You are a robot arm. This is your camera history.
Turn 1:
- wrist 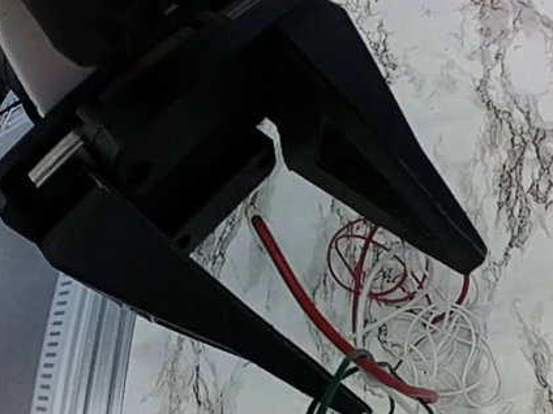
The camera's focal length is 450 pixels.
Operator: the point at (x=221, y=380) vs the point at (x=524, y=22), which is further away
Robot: My answer is the point at (x=524, y=22).
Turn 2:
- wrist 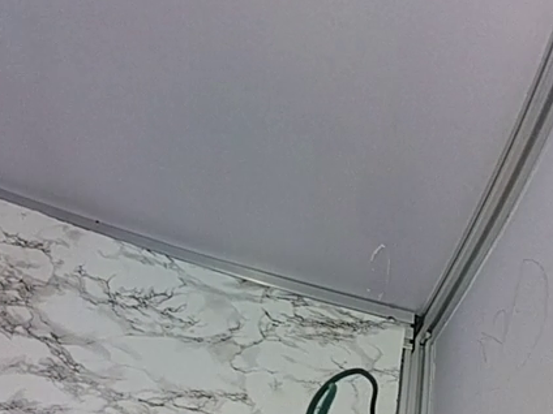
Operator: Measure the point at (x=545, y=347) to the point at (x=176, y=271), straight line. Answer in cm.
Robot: Roughly 48.0 centimeters.
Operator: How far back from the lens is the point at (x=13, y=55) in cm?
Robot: I'd estimate 55.2 centimeters.
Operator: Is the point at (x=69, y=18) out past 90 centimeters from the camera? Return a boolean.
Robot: false
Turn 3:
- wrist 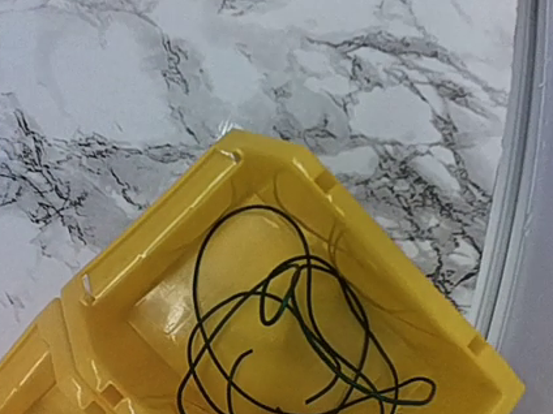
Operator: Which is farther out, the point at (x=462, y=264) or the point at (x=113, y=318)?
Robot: That's the point at (x=462, y=264).
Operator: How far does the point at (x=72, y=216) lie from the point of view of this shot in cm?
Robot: About 23.7 centimeters.
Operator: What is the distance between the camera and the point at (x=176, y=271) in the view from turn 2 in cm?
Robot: 62.4 centimeters from the camera.
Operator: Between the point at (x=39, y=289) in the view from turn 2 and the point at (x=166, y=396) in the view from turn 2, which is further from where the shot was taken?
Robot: The point at (x=39, y=289) in the view from turn 2, by depth.
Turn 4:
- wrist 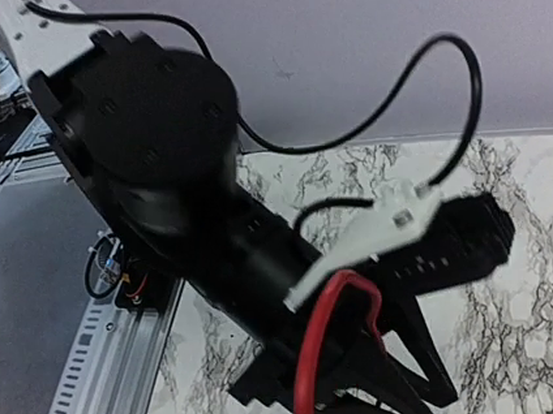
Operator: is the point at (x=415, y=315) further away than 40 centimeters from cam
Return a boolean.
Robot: false
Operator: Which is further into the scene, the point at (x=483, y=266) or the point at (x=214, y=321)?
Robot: The point at (x=214, y=321) is the farther one.
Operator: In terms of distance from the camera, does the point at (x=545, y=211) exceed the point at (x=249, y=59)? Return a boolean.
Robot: false
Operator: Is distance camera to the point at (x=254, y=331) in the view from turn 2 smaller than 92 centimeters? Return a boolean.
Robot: true
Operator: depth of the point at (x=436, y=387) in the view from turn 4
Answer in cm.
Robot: About 21.5 centimeters from the camera.
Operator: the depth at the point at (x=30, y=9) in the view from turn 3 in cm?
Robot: Around 26.1 centimeters.
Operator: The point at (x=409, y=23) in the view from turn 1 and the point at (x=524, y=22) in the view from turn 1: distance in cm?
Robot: About 11.3 centimeters.
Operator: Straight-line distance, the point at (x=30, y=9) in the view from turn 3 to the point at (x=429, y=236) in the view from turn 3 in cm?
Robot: They're about 30.2 centimeters apart.
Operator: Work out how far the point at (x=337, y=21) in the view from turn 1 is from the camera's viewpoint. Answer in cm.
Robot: Roughly 10.8 centimeters from the viewpoint.
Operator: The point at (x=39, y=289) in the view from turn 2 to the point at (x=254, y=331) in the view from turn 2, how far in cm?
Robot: About 30.3 centimeters.
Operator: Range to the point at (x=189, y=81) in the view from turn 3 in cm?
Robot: 25.7 centimeters or so.
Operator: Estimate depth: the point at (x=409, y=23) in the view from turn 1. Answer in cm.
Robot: Looks like 41.1 centimeters.
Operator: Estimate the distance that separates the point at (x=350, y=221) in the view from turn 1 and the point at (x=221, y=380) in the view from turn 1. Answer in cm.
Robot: roughly 14.5 centimeters
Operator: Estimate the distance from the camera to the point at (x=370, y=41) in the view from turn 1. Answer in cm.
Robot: Somewhere near 42.0 centimeters.
